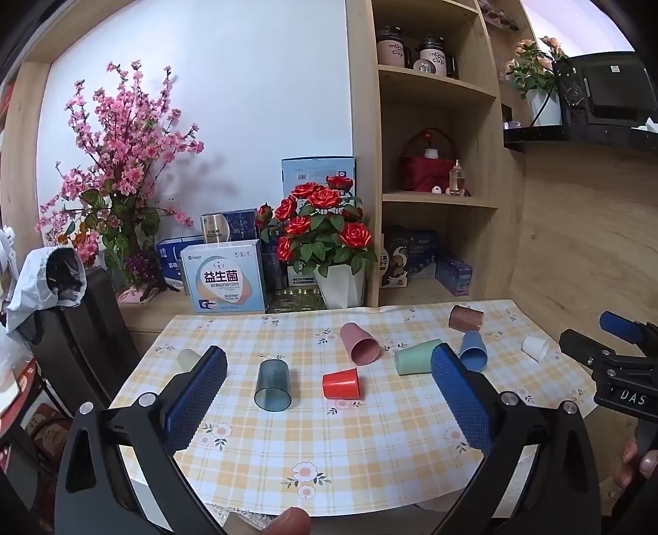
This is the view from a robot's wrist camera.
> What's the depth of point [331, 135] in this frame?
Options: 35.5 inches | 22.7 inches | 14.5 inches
35.5 inches
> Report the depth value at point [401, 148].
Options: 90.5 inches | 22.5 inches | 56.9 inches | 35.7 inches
35.7 inches
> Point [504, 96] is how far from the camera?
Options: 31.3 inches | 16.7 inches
31.3 inches
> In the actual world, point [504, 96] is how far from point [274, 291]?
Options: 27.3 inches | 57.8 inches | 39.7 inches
57.8 inches
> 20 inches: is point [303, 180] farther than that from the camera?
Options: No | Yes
Yes
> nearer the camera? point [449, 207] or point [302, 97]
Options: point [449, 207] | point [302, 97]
point [302, 97]
